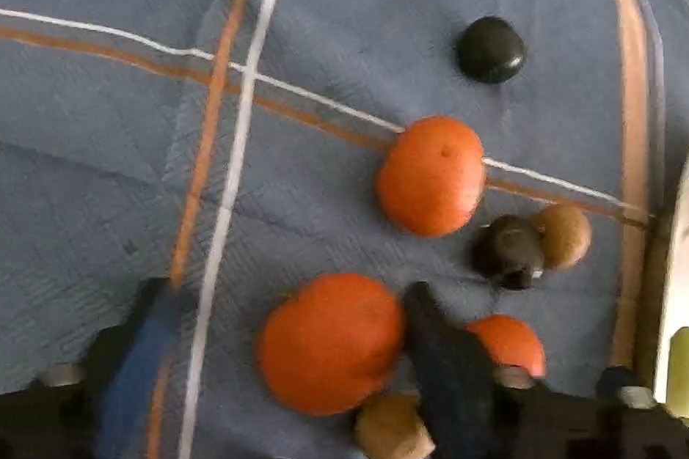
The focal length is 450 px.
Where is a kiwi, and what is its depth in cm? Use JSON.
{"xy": [566, 232], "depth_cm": 13.3}
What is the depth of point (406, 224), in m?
0.123
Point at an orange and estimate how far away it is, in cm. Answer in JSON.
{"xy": [431, 176], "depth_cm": 11.4}
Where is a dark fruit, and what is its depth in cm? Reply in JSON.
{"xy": [489, 50], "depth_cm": 14.6}
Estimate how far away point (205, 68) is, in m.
0.131
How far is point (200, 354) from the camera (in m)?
0.116
